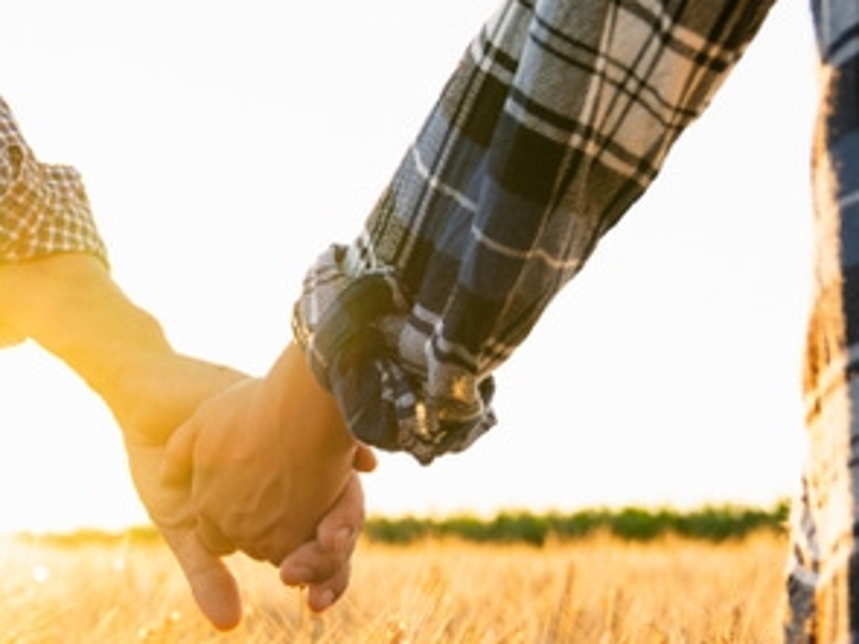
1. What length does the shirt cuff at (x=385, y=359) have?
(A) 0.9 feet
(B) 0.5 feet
B
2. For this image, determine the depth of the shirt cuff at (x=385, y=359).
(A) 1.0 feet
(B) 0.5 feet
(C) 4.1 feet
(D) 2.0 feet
C
